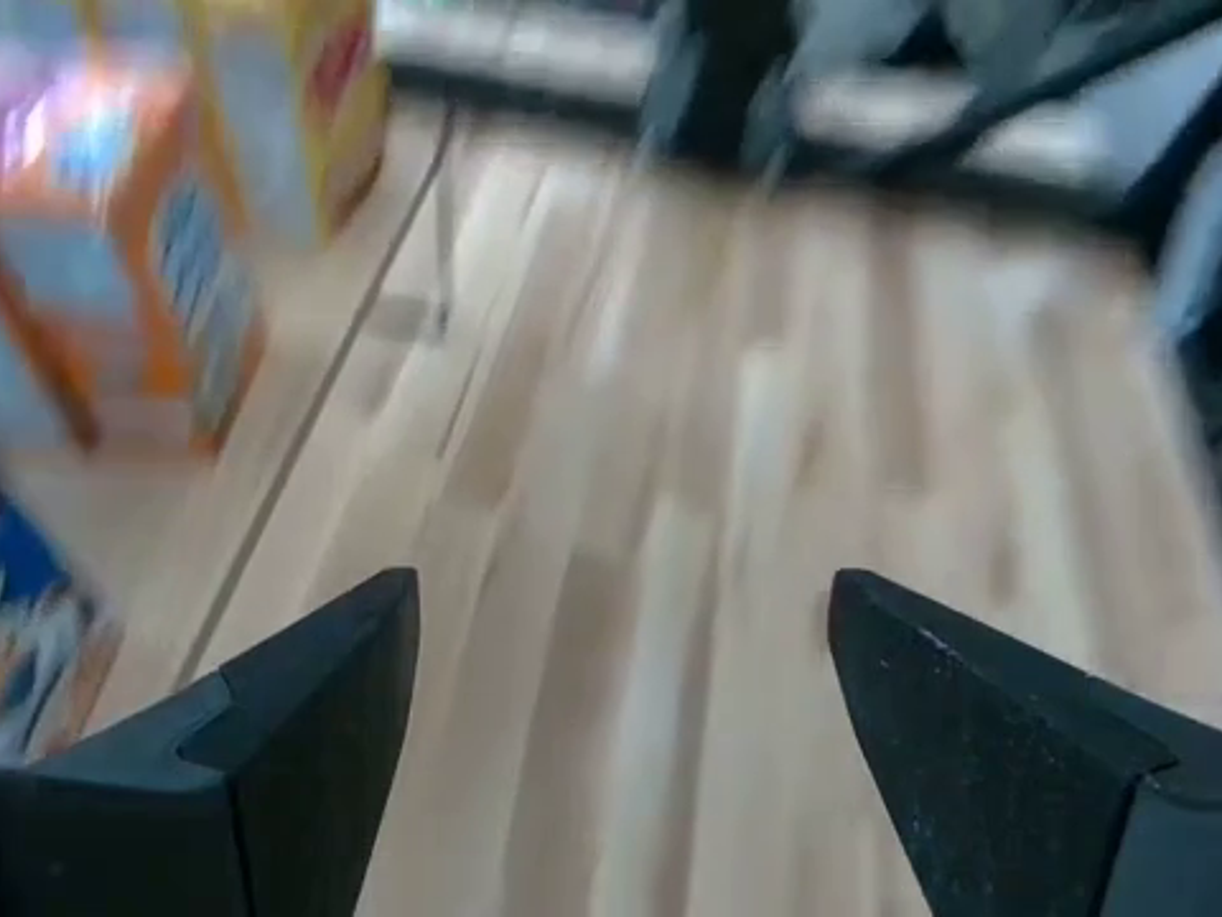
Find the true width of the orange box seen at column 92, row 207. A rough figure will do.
69mm
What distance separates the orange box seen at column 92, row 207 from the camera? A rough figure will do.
223mm
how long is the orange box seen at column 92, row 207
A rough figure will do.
129mm
